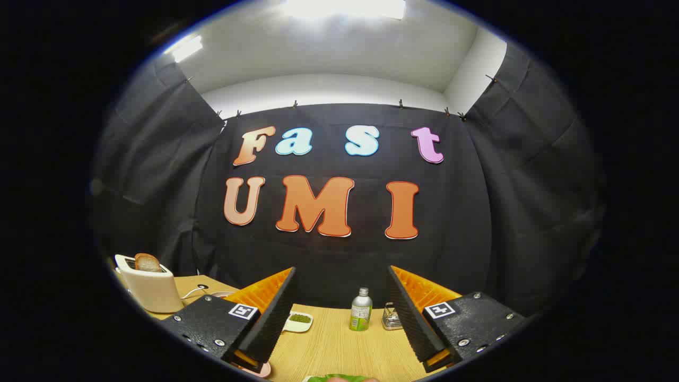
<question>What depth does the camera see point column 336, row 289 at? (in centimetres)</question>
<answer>I'd say 69.8 centimetres.</answer>
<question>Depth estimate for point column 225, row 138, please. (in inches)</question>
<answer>I'd say 44.4 inches.</answer>
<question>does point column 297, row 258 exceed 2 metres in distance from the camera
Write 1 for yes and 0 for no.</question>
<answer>0</answer>
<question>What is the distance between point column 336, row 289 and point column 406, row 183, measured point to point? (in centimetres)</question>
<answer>It comes to 69.3 centimetres.</answer>
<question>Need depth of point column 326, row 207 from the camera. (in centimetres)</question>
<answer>It's about 83.8 centimetres away.</answer>
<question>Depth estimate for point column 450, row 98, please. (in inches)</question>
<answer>The depth is 59.5 inches.</answer>
